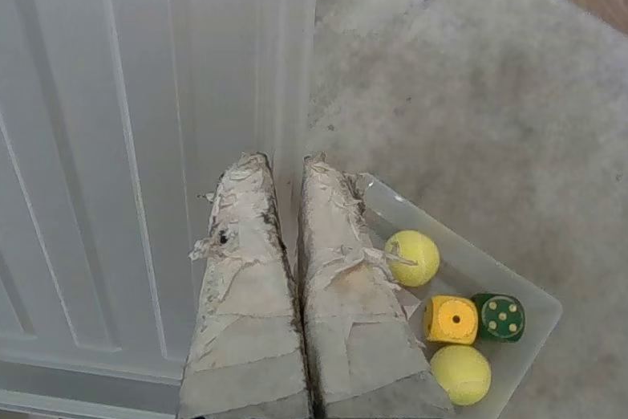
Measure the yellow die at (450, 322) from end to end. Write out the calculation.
True size ≈ 5.1 cm
Edges: (448, 343), (453, 296)
Size in pixels = √((453 - 448)² + (343 - 296)²) = 47 px
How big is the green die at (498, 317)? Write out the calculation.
True size ≈ 5.1 cm
Edges: (498, 294), (498, 341)
Size in pixels = 341 - 294 = 47 px
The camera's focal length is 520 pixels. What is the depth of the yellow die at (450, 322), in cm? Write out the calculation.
Distance from the camera = focal length × true size / size in pixels = 520 × 5.1 / 47 = 56.4 cm
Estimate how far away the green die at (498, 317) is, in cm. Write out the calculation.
Distance from the camera = focal length × true size / size in pixels = 520 × 5.1 / 47 = 56.4 cm
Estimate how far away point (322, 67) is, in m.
0.735
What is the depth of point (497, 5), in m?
0.743
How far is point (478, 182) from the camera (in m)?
0.670
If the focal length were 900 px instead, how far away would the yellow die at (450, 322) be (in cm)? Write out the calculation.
Distance from the camera = focal length × true size / size in pixels = 900 × 5.1 / 47 = 97.7 cm
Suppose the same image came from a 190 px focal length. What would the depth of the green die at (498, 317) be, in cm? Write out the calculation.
Distance from the camera = focal length × true size / size in pixels = 190 × 5.1 / 47 = 20.6 cm
